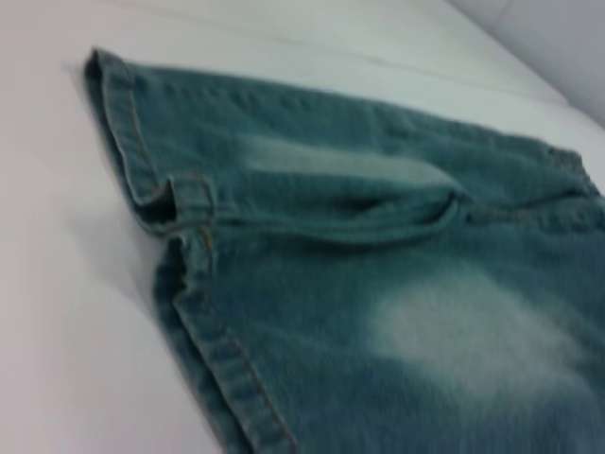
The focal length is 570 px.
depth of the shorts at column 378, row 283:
323 mm.
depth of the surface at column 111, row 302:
238 mm.
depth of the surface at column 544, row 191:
498 mm.
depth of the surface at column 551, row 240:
455 mm.
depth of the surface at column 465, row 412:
275 mm.
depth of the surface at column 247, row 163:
359 mm.
